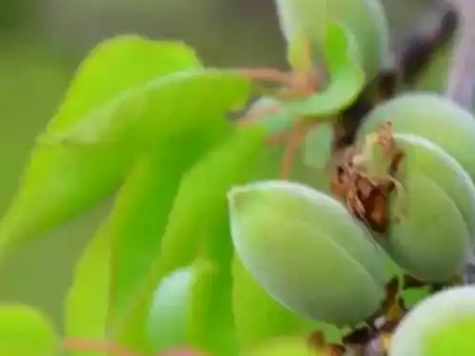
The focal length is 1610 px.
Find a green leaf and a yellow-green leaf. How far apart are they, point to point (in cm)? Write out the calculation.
Green leaf: pixel (147, 219), depth ≈ 23.0 cm
Yellow-green leaf: pixel (200, 208), depth ≈ 22.3 cm
Difference across the image ≈ 0.8 cm
Depth difference = 23.0 - 22.3 = 0.7 cm
Straight-line distance = √(difference across the image² + depth difference²) = √(0.8² + 0.7²) = 1.1 cm
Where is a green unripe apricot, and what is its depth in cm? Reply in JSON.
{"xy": [306, 251], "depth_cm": 20.8}
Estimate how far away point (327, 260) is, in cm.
20.8
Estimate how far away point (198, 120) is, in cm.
22.5
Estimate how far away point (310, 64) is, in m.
0.246
